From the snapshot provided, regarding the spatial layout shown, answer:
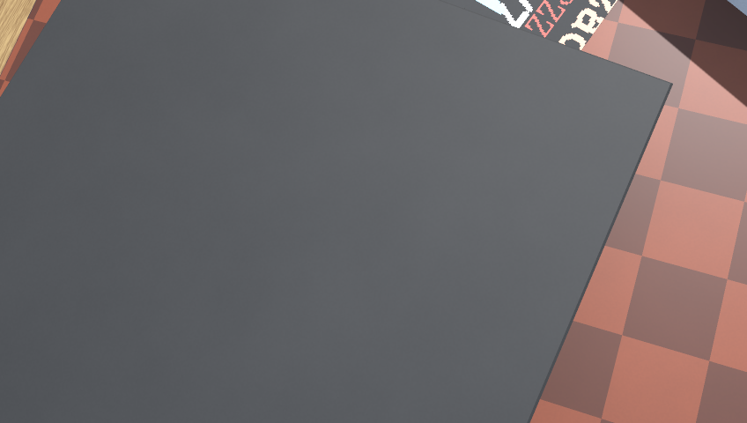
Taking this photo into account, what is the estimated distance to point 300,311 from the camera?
0.247 metres

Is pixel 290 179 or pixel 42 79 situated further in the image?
pixel 42 79

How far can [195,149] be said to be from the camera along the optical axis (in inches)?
10.49

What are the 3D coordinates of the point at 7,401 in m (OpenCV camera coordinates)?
(-0.112, 0.058, 0.249)

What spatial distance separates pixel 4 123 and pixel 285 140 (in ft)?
0.322

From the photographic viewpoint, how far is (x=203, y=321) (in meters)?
0.249

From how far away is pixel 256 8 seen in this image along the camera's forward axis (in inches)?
11.00

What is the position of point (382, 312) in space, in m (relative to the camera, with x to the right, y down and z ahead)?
(0.003, 0.030, 0.244)

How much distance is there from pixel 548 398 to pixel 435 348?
5.9 centimetres

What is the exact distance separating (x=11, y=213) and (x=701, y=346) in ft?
0.764

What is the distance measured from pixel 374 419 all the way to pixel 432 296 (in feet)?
0.129

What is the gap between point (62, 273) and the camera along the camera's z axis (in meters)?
0.259

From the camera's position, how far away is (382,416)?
9.24 inches

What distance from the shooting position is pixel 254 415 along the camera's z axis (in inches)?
9.42

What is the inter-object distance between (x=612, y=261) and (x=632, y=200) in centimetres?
2.4

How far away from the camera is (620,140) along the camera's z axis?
0.250 metres

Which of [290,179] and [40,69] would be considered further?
[40,69]

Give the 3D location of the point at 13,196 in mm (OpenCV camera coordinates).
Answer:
(-119, -5, 269)

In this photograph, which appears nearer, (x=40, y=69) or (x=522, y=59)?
(x=522, y=59)

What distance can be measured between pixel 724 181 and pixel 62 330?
0.228m

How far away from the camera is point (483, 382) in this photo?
234mm
